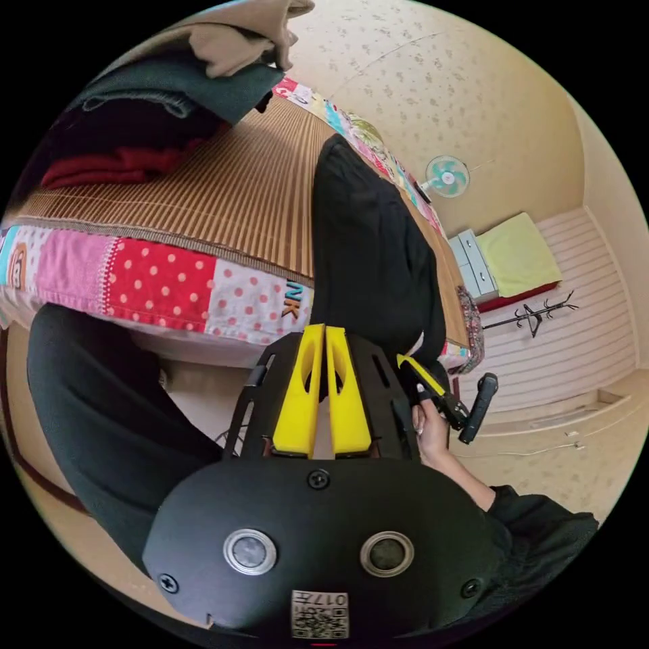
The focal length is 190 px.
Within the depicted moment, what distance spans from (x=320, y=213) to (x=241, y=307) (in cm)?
23.4

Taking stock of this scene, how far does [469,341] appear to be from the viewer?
926 mm

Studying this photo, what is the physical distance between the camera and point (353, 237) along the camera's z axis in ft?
1.141

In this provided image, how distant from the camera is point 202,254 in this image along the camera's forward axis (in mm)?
178

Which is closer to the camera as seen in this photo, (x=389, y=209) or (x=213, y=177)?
(x=213, y=177)

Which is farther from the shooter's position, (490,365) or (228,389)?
(490,365)

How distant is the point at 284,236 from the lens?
0.257 meters

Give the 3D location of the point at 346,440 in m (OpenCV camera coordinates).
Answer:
(0.007, 0.039, 0.063)

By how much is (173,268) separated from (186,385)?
0.707 m

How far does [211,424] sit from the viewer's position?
2.205 ft

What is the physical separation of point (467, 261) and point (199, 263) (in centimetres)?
262.5

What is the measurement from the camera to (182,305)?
0.173m

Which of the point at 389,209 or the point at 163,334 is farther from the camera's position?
the point at 389,209

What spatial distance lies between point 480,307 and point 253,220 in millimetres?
2781

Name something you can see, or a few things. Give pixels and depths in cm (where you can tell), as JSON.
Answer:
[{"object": "coat rack", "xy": [534, 315]}, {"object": "pants", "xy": [368, 250], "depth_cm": 35.9}]

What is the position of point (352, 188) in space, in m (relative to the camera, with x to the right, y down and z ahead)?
(0.064, -0.369, 0.412)

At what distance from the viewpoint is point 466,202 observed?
150.7 cm

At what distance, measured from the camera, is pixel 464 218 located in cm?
172.4
